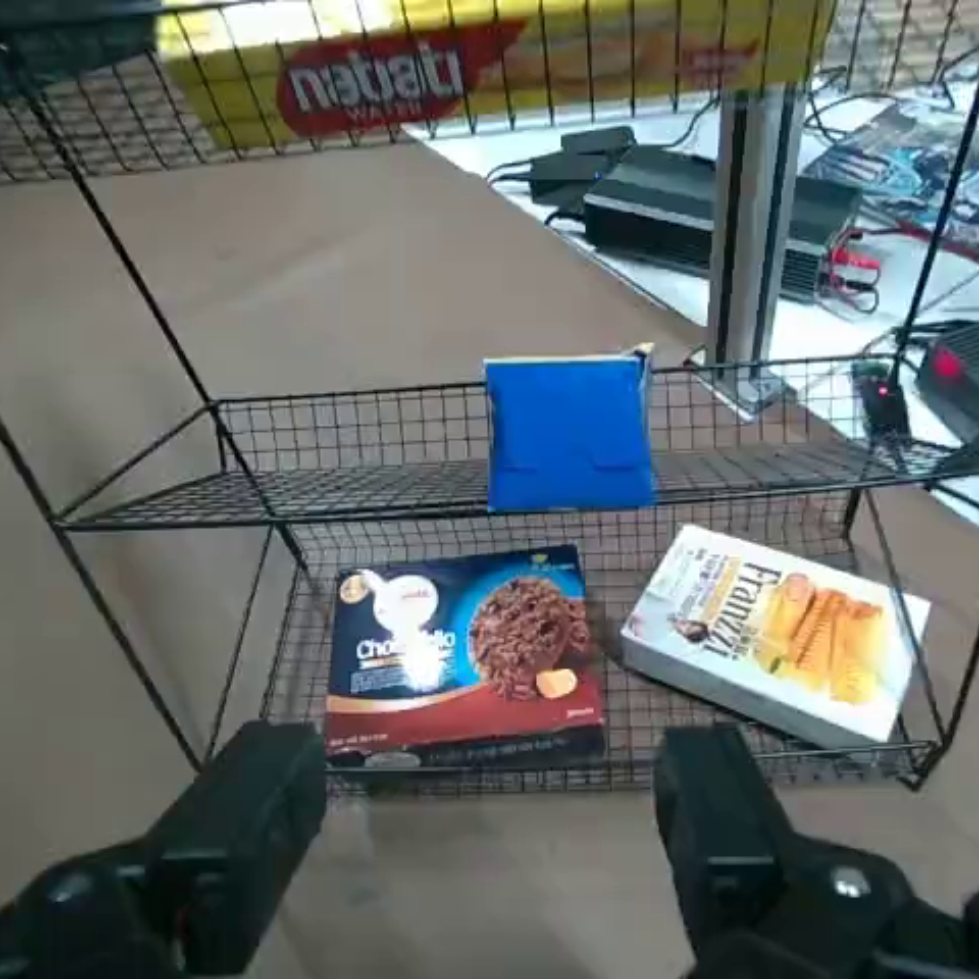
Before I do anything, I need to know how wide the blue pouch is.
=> 5.4cm
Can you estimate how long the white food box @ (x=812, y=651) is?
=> 15.7cm
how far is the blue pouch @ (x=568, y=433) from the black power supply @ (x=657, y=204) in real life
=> 56.4cm
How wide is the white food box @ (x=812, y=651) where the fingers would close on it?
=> 10.3cm
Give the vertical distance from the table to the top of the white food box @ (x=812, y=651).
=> 5.6cm
